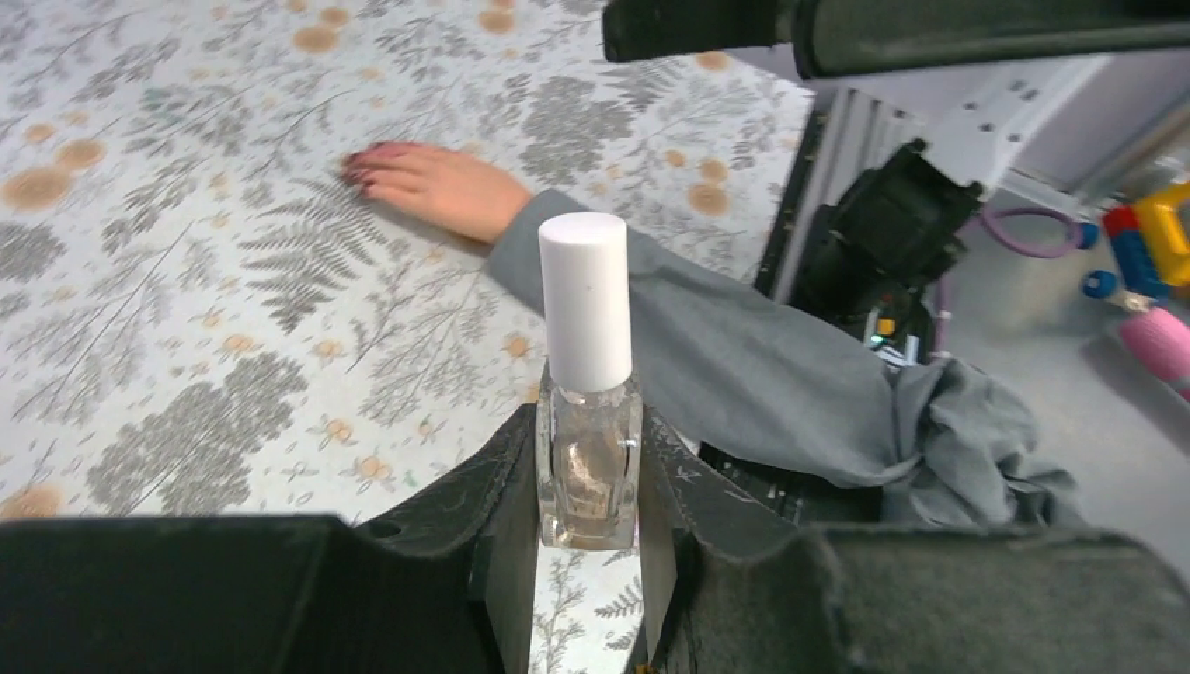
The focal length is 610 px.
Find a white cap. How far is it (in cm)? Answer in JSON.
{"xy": [580, 238], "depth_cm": 9.9}
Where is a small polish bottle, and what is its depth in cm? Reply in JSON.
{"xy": [588, 403], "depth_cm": 11.2}
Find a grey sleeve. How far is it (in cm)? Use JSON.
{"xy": [762, 382], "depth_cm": 41.6}
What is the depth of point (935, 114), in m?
0.689
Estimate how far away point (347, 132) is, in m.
0.520
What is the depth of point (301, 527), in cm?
3.5
